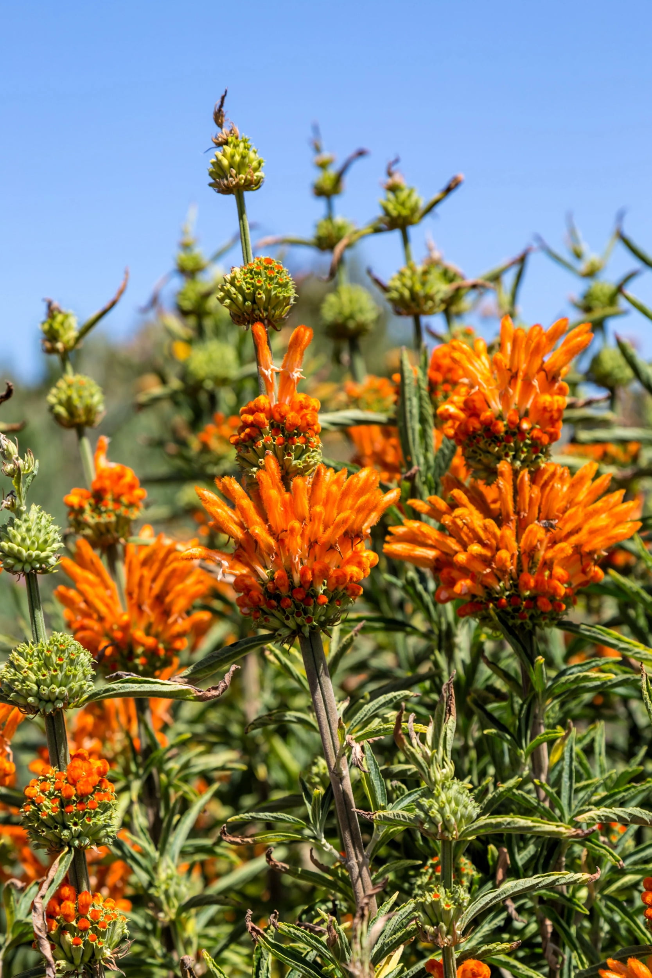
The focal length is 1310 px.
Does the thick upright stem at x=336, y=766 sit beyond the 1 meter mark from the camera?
No.

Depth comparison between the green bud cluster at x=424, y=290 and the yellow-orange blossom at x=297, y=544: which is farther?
The green bud cluster.

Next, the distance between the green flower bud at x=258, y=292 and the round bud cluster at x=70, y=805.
23.5 centimeters.

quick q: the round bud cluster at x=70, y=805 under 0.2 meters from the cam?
No.

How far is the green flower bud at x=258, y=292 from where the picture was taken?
57.9 centimeters.

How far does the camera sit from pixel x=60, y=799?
55.5 centimeters.

